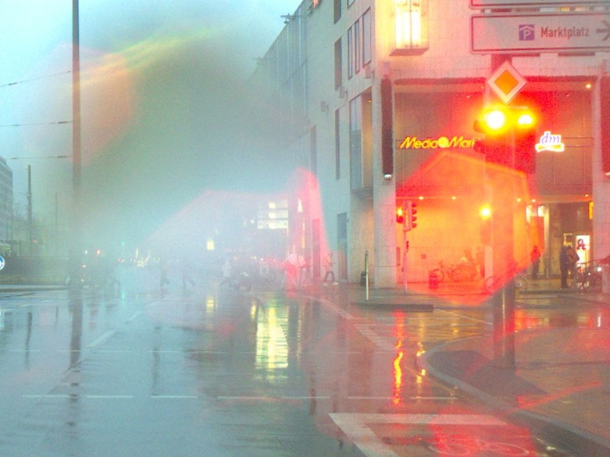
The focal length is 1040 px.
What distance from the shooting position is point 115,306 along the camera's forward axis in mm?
46196

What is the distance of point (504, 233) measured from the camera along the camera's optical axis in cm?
4946

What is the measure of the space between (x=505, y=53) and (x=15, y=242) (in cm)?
3109

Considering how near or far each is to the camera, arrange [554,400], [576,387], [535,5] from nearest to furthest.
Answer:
[554,400], [576,387], [535,5]

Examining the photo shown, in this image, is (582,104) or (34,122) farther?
(582,104)

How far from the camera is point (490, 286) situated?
49.3 metres

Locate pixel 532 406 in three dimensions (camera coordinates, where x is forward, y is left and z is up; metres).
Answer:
(10.76, -2.29, -1.73)

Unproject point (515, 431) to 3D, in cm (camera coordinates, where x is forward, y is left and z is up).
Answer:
(936, -184, -171)

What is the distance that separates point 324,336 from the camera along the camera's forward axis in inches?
2357

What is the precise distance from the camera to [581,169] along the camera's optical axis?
175ft

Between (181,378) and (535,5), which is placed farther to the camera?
(181,378)

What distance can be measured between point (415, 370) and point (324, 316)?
46066 mm

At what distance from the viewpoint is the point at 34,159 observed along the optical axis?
41571 millimetres

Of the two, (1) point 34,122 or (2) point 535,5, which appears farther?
(1) point 34,122

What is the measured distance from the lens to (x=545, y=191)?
53470mm

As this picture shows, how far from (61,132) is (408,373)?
1199 inches

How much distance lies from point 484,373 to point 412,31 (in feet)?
14.4

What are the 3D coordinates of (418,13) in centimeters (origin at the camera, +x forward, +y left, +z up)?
(1412, -150, 273)

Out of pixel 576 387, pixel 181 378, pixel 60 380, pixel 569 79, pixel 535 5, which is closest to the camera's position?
pixel 576 387

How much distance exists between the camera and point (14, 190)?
41.3m

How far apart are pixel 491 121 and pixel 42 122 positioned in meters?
20.9

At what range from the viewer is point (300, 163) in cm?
6002

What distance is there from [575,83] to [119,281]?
23382 mm
